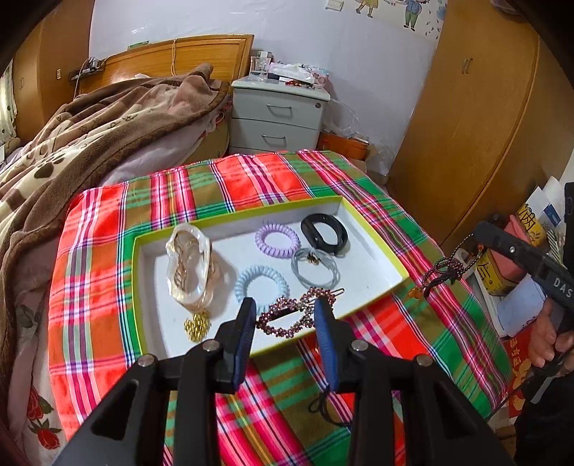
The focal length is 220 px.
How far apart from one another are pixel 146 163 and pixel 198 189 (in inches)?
10.82

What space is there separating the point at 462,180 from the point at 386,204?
25.91 inches

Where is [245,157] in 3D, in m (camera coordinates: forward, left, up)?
(0.377, 0.071, 0.162)

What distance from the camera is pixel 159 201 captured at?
0.944 feet

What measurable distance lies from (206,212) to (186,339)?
173 millimetres

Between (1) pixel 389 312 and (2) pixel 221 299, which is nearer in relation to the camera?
(2) pixel 221 299

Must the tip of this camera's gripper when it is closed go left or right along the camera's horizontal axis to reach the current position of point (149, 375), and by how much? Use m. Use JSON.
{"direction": "left", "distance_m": 0.047}

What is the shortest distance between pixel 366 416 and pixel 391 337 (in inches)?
7.86

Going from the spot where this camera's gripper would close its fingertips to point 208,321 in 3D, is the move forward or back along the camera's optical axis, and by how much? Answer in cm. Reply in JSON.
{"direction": "forward", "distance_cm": 6.1}

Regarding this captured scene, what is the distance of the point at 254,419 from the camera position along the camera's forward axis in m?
0.143

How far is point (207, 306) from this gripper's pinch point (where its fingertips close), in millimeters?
104

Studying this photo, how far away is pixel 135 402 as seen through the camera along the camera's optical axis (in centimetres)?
4.3

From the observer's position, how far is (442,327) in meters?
0.225

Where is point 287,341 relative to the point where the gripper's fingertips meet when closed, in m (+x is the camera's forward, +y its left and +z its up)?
(0.035, -0.003, -0.041)

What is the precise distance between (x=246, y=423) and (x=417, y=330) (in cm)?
21.5

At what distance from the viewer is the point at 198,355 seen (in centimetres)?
7.1

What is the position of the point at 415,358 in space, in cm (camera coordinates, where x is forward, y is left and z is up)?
(6.6, -5.1, -4.3)

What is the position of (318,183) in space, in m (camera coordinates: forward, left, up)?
(0.380, -0.060, 0.112)

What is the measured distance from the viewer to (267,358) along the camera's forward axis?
18.2cm

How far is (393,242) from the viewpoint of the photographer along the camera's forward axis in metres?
0.313

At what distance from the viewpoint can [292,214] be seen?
0.945ft

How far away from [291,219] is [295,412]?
228mm

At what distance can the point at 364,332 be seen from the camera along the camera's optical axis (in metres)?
0.213

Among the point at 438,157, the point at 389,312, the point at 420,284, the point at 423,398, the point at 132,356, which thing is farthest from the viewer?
the point at 438,157

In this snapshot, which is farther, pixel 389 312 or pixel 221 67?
pixel 221 67

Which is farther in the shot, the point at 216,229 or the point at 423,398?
the point at 216,229

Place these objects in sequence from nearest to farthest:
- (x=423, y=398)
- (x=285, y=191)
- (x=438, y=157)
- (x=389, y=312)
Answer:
(x=423, y=398), (x=389, y=312), (x=285, y=191), (x=438, y=157)
